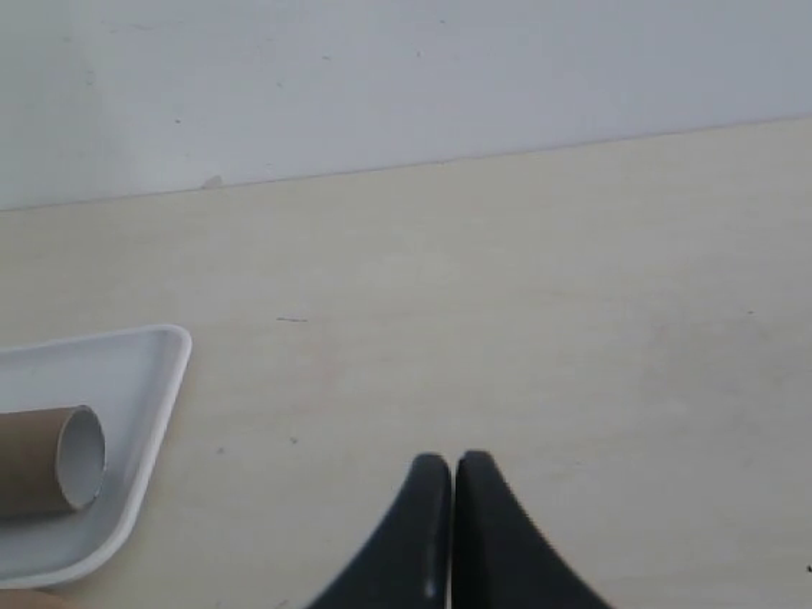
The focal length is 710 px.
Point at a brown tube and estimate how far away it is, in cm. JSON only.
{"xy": [52, 448], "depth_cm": 32.6}
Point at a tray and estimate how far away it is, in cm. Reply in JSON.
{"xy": [125, 374], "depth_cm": 44.3}
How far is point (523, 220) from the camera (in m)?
0.556
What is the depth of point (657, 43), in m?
0.613
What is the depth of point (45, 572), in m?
0.323
